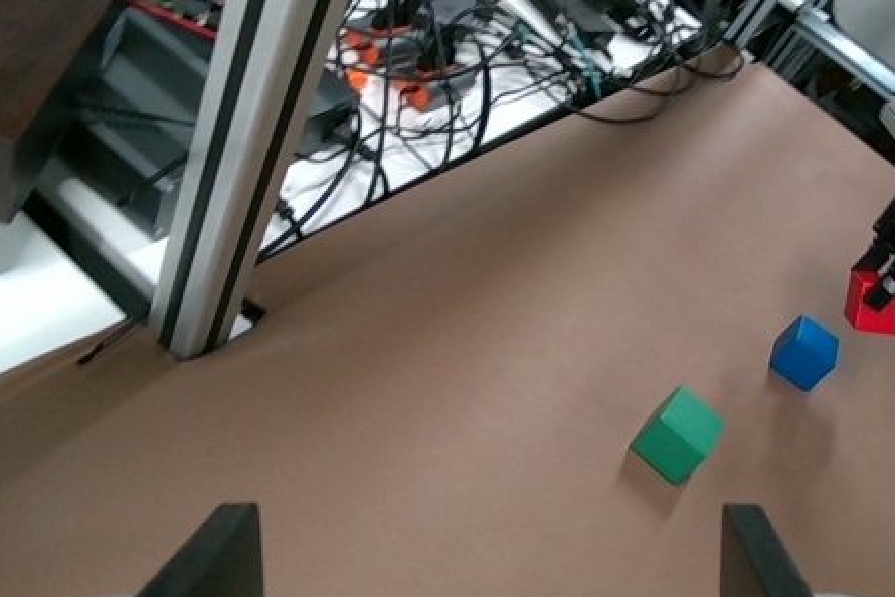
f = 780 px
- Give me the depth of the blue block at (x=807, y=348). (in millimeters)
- approximately 802 millimeters
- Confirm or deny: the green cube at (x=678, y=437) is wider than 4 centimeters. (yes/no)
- yes
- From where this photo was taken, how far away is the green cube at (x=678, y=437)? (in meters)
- approximately 0.626 meters
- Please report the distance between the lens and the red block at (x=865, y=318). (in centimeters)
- approximately 79.8 centimeters
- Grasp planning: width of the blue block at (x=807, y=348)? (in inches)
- approximately 2.4 inches
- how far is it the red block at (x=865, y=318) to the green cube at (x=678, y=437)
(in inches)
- approximately 11.5 inches
